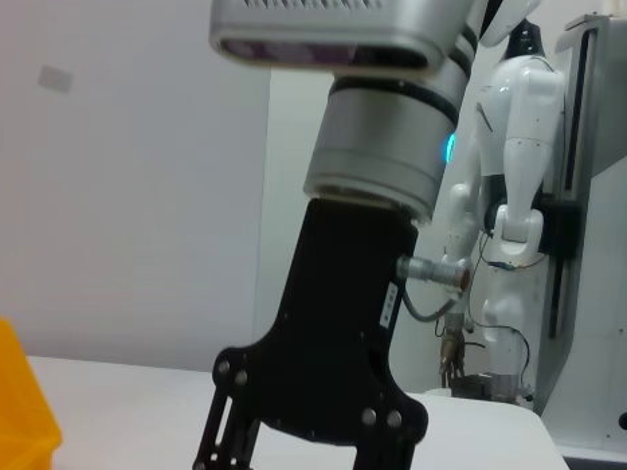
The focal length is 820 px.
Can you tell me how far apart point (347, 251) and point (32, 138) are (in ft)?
1.82

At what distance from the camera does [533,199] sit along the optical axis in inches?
75.26

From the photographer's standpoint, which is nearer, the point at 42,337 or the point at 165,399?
the point at 165,399

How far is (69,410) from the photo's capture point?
0.65 m

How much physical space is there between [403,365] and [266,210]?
2.431 feet

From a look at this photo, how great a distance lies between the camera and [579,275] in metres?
1.95

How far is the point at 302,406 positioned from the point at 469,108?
2565 mm

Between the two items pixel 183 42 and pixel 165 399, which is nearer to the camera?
pixel 165 399

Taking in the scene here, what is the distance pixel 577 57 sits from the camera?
6.404 ft

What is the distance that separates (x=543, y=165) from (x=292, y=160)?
1.17 m

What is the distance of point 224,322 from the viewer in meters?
0.81

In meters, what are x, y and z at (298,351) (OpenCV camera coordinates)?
(-0.006, 0.044, 0.313)

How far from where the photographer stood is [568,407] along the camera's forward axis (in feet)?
6.51

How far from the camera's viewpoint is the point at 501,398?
5.982 ft

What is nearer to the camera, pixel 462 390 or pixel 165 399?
pixel 165 399

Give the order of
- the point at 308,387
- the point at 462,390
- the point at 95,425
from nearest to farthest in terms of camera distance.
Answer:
the point at 308,387, the point at 95,425, the point at 462,390

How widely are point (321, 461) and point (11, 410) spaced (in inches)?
9.23

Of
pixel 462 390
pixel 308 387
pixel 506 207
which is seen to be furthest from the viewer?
pixel 462 390

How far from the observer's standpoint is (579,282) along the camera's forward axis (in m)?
1.95

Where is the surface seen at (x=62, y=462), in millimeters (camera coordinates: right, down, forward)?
(-168, 153, 552)

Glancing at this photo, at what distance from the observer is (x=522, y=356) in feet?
5.95

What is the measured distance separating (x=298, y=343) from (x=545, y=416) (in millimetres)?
1818

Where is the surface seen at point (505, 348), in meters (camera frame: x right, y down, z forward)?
(0.415, 0.246, 1.793)
